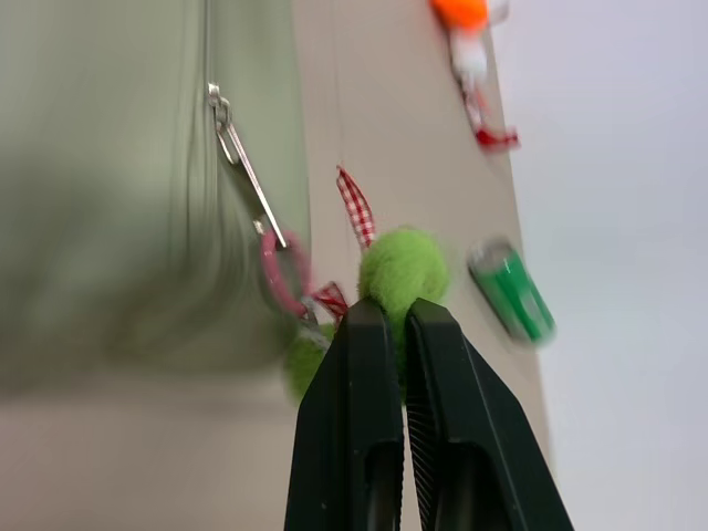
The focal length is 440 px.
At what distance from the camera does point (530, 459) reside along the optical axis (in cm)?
6.0

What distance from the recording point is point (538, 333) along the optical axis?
50.9 centimetres

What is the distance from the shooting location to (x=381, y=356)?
7.1 cm

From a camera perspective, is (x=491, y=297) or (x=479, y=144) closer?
(x=491, y=297)

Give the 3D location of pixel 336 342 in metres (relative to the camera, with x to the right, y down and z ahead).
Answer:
(-0.002, 0.014, 0.079)

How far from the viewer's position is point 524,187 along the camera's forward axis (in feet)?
2.141

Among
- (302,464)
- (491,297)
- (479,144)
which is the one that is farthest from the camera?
(479,144)

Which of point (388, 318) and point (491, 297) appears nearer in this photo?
point (388, 318)

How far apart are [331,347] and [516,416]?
3.2cm

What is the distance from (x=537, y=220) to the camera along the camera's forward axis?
0.637 meters

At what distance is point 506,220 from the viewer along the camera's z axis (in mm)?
625

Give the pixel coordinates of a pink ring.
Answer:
(276, 276)

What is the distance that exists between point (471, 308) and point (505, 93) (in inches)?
15.52

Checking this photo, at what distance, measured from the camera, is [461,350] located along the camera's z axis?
74mm

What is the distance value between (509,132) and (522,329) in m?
0.333

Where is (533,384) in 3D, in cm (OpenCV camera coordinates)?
(24.9, 15.8, 58.1)

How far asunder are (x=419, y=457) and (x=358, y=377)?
0.78 inches

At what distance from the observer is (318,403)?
2.69 inches
